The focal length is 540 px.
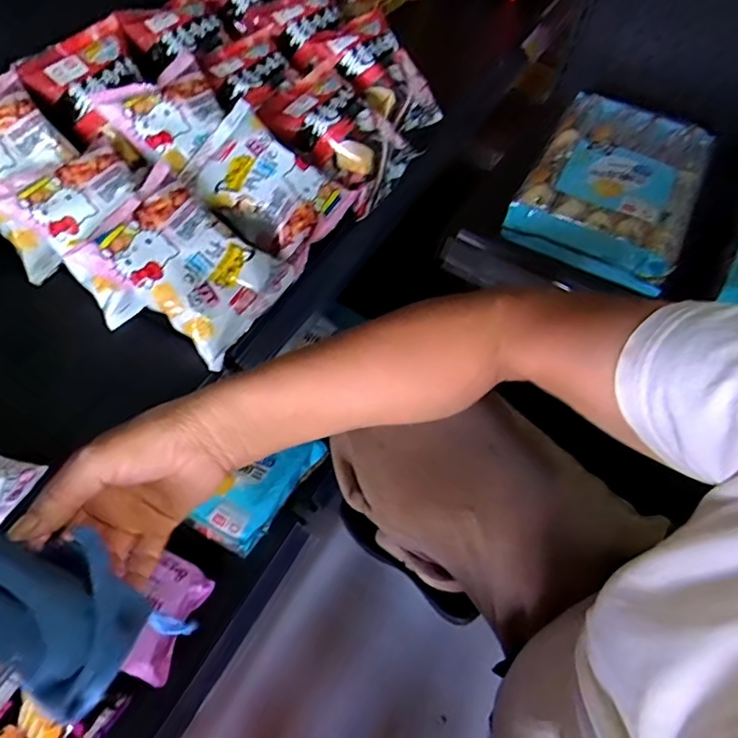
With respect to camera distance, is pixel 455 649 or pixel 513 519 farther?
pixel 455 649

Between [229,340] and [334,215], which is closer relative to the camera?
[229,340]

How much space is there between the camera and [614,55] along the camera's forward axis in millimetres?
834

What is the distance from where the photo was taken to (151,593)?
0.673m

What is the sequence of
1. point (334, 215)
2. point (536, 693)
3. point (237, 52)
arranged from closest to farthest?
point (536, 693), point (334, 215), point (237, 52)

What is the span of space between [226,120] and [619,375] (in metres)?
0.515

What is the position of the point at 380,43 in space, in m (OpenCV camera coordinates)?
(0.014, -0.421, 0.703)

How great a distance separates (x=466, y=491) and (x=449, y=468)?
0.025m

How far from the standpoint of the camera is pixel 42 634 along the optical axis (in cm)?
28.2

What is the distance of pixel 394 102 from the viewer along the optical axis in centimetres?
68.2

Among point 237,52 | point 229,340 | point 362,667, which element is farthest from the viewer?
point 362,667

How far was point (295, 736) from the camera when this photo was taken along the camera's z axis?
72.4cm

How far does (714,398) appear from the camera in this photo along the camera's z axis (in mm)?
263

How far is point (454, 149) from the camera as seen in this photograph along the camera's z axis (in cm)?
127.5

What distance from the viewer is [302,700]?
0.742 meters

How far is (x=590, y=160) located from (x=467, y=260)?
0.188 metres

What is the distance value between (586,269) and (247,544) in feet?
1.780

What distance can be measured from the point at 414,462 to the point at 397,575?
1.402 ft

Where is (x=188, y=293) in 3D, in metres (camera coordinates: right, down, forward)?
(-0.167, -0.070, 0.504)

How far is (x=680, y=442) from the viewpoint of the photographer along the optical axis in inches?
11.10

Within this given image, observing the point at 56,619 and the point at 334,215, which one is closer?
the point at 56,619

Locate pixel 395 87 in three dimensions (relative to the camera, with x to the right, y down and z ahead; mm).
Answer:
(34, -359, 692)

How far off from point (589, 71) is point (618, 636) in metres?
0.886
